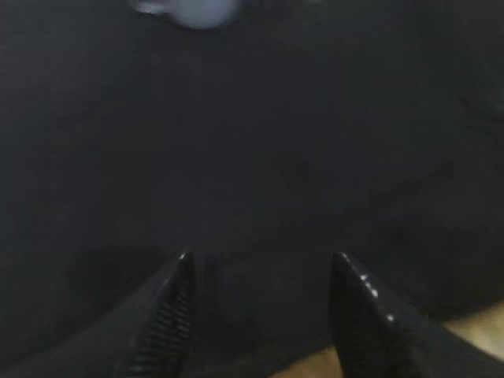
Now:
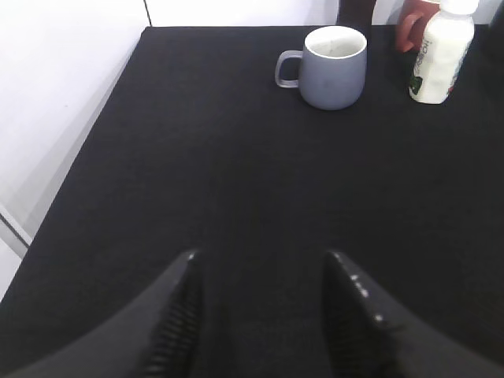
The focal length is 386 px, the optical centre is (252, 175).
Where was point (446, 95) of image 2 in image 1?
out of view
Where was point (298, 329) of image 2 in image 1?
[238, 286]
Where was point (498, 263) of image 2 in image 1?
[416, 163]
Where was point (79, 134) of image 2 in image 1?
out of view
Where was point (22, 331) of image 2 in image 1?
out of view
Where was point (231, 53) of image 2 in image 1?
out of view
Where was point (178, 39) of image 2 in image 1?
out of view
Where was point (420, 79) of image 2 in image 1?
out of view
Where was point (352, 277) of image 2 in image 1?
on the gripper
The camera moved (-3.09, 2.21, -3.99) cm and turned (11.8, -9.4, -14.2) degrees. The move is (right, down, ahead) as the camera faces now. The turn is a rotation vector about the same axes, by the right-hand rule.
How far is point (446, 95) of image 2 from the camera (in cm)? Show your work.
Same point in image 1: out of view, so can't triangulate
Depth ≈ 52.0 cm
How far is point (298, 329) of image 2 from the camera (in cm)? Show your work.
Same point in image 1: (238, 286)
Lens distortion: small
Without the rotation = (238, 286) rotated by (-11.8, 9.4, 14.2) degrees = (263, 379)
Shift in y = 379 - 329 = 50 px
Pixels from centre = 379 - 175 = 204 px
Depth = (focal length · move down - pixels from centre · move ahead) / shift = (386 · 2.21 - 204 · (-3.99)) / 50 = (853.06 - (-813.96)) / 50 = 1667.02 / 50 = 33.3 cm
